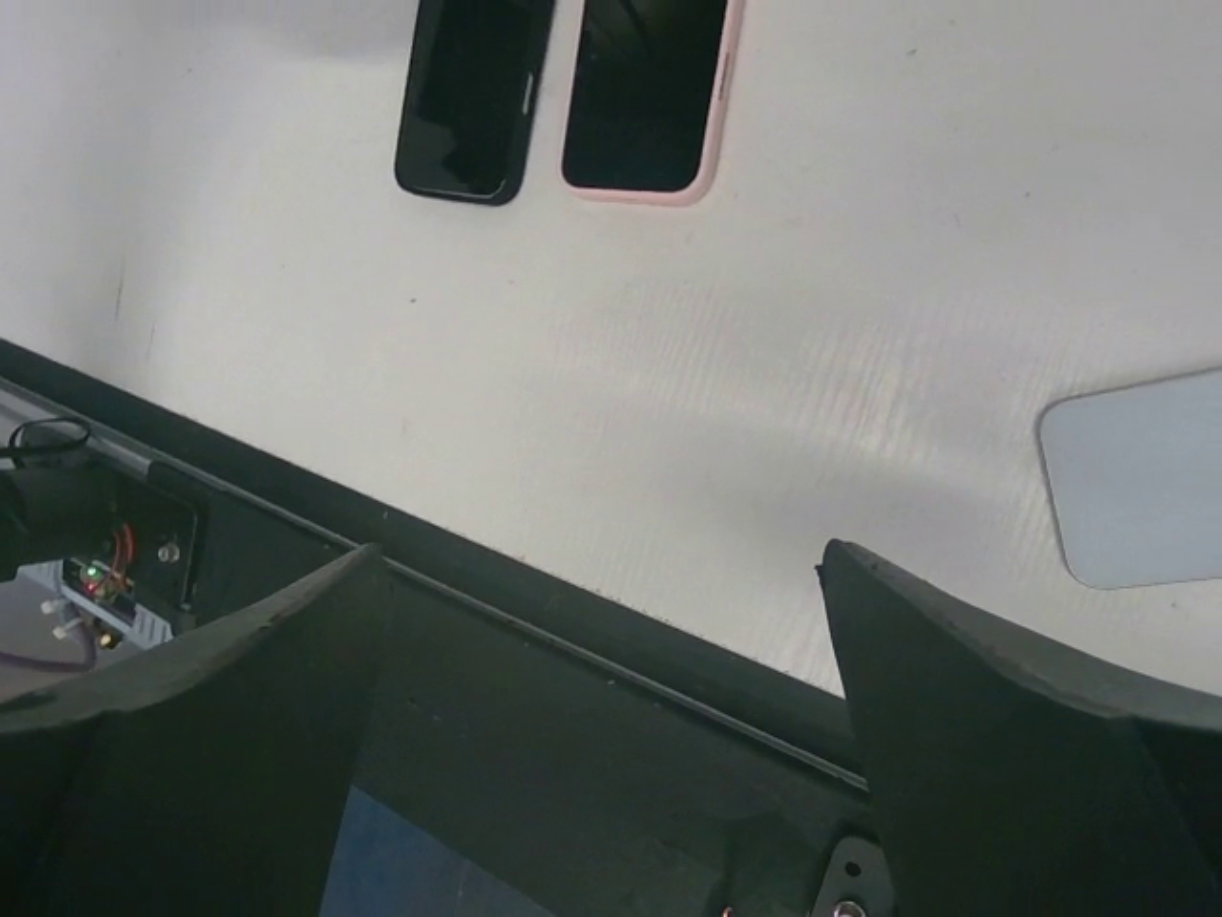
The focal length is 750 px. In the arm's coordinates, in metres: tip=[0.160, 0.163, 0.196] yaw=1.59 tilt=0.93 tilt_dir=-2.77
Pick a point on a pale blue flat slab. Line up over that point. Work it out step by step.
Pale blue flat slab: pixel (1146, 507)
Going straight down, the gripper lands at: (793, 496)
Gap right in the picture ≈ 0.125 m
Gap up in the picture ≈ 0.000 m
Picture right, in the arm's axes = (cos(yaw), sin(yaw)) = (cos(1.59), sin(1.59)) = (-0.019, 1.000)
Picture up, in the arm's axes = (-sin(yaw), cos(yaw)) = (-1.000, -0.019)
Move = gap right * picture right + gap up * picture up = 0.125 * (-0.019, 1.000) + 0.000 * (-1.000, -0.019) = (-0.002, 0.125) m
Target = tip + move = (0.160, 0.163) + (-0.002, 0.125) = (0.158, 0.288) m
Length of the move = sqrt((-0.002)^2 + 0.125^2) = 0.125 m
Already lined up (within 0.02 m)? 0.125 >= 0.02, so no
